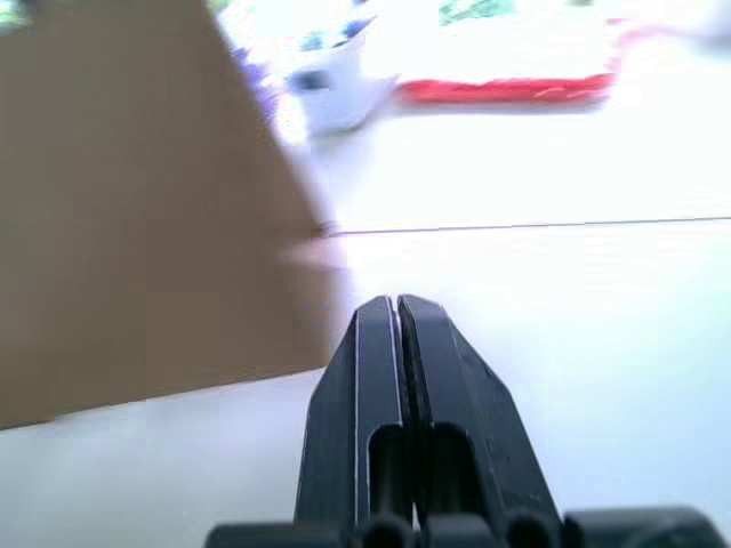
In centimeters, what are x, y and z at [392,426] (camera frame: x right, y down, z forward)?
(0.4, 2.1, 6.2)

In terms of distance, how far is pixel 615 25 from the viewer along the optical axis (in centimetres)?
48.2

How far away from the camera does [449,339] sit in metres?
0.075

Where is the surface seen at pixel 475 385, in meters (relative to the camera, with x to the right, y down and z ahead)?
(0.017, 0.017, 0.068)

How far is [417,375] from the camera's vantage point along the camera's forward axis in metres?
0.069

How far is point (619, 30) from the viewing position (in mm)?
479

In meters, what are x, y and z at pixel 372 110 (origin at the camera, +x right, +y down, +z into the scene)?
(0.014, -0.181, 0.495)

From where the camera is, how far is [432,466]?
62mm

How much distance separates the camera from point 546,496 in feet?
0.190

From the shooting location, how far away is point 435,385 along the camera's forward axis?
0.066 meters

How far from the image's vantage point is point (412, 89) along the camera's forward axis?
46.6 centimetres

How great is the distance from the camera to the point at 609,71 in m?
0.431
